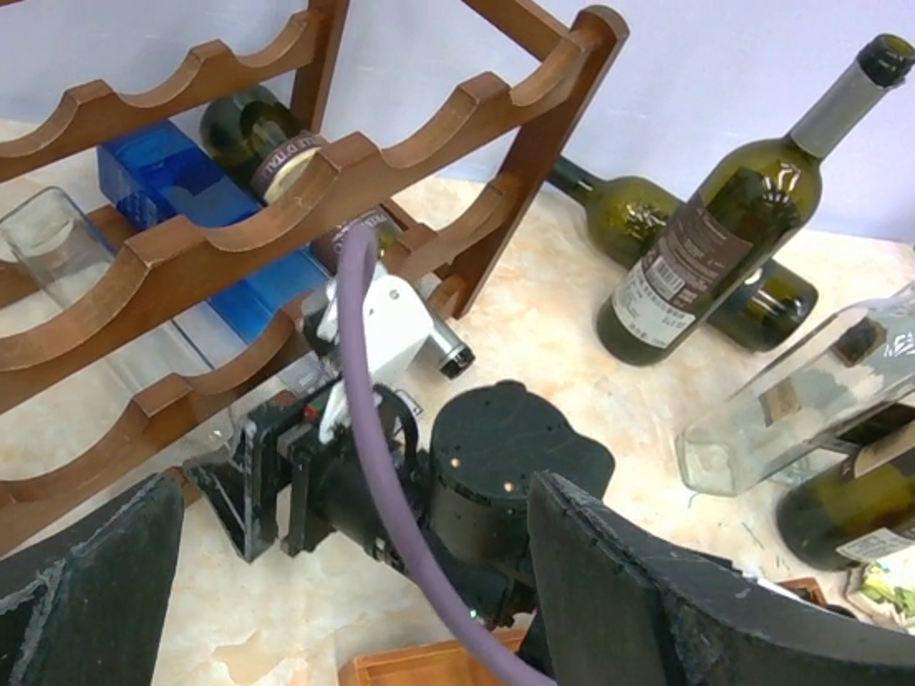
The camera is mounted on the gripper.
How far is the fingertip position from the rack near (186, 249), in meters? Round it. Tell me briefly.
The rack near (186, 249) sits 0.14 m from the gripper's fingertips.
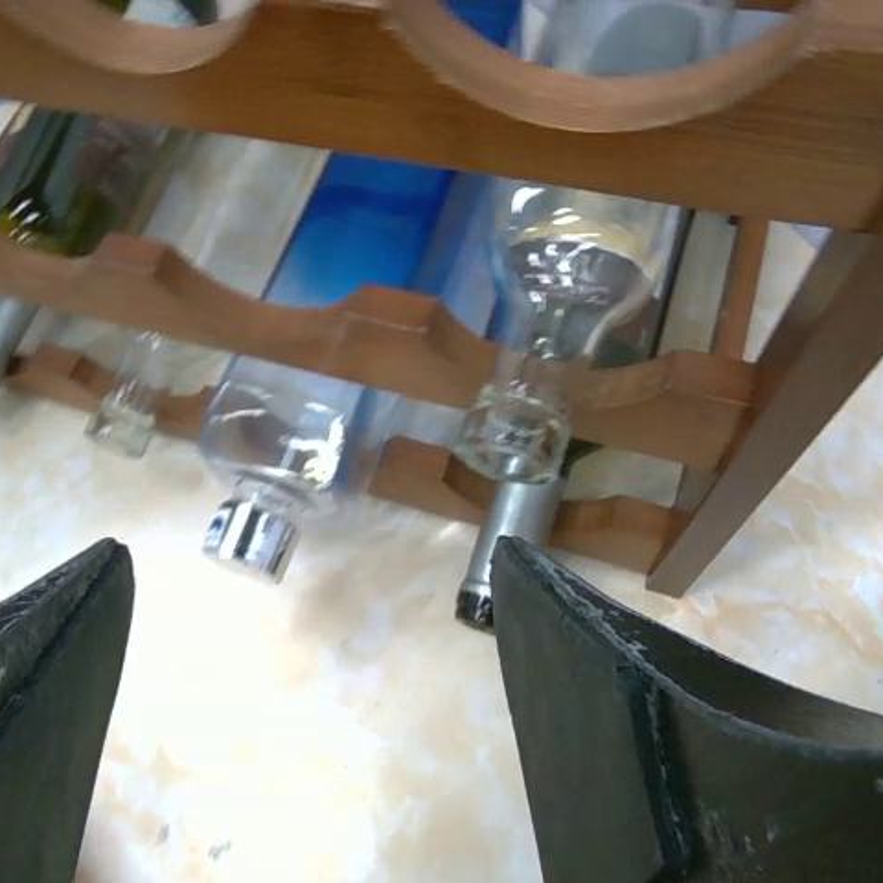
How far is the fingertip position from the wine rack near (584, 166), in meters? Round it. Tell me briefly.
The wine rack near (584, 166) sits 0.09 m from the gripper's fingertips.
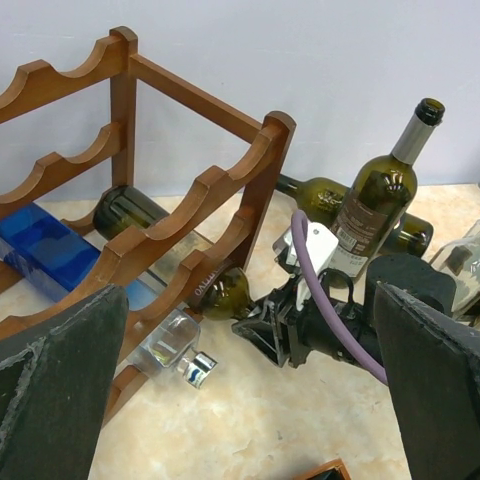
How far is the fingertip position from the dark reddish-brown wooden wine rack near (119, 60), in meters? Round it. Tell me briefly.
The dark reddish-brown wooden wine rack near (119, 60) sits 0.41 m from the gripper's fingertips.
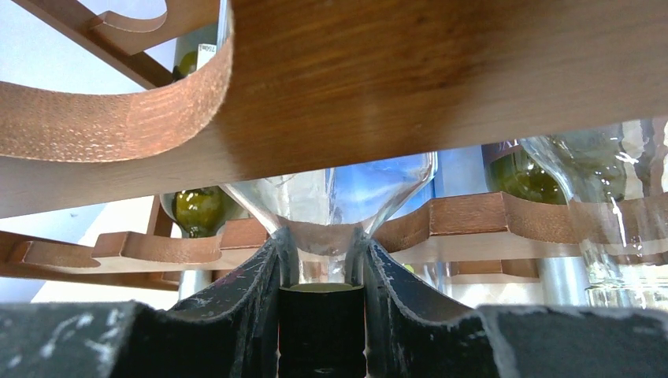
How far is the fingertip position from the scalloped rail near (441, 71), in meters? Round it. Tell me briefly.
The scalloped rail near (441, 71) sits 0.11 m from the gripper's fingertips.
